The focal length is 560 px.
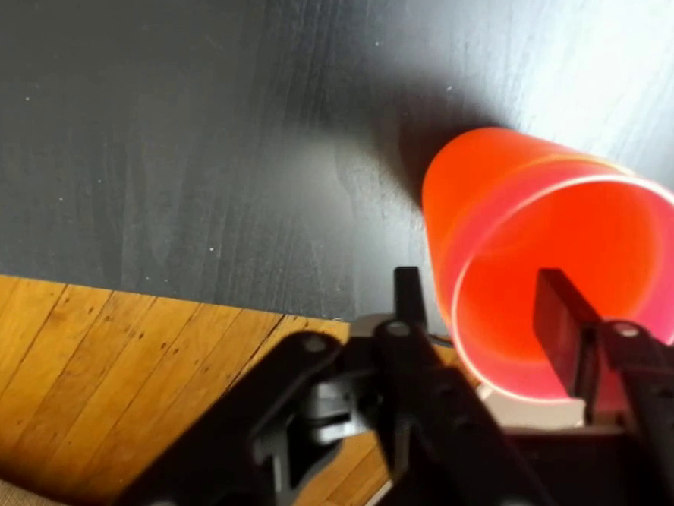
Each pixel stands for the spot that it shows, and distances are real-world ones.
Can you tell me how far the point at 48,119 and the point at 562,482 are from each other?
23.0cm

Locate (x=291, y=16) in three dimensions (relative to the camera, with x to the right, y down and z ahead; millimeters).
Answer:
(-18, -93, 220)

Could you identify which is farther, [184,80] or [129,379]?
[129,379]

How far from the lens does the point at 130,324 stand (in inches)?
31.36

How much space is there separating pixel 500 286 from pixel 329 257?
0.081 metres

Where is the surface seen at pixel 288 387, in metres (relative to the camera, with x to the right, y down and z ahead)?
(-0.009, 0.025, 0.105)

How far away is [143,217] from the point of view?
252mm

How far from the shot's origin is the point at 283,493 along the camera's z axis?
0.330 ft

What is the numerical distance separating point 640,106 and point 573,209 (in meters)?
0.065

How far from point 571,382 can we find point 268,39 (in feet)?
0.555

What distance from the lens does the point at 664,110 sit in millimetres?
242

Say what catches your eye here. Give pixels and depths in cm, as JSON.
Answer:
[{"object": "red cup", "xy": [587, 228], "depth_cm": 21.1}, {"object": "table", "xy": [137, 140], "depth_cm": 23.8}, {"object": "orange cup", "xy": [472, 162], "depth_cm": 19.7}]

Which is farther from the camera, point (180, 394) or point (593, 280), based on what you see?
point (180, 394)

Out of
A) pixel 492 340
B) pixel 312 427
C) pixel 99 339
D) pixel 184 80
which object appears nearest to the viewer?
pixel 312 427

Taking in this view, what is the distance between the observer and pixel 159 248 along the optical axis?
0.843ft

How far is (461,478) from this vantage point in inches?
2.90

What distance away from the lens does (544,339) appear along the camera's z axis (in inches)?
6.25

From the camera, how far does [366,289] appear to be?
0.273m
